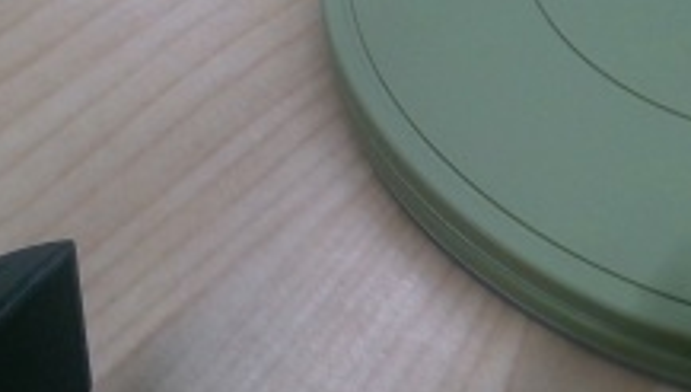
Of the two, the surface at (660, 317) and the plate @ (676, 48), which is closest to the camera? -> the surface at (660, 317)
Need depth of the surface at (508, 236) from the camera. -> around 110 mm
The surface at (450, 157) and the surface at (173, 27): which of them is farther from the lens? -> the surface at (173, 27)
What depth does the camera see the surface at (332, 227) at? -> around 123 mm
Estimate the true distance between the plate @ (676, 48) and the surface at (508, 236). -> around 49 mm
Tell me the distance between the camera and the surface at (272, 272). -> around 118 mm
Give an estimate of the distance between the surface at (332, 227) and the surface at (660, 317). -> around 54 mm
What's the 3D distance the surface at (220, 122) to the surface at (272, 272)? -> around 34 mm
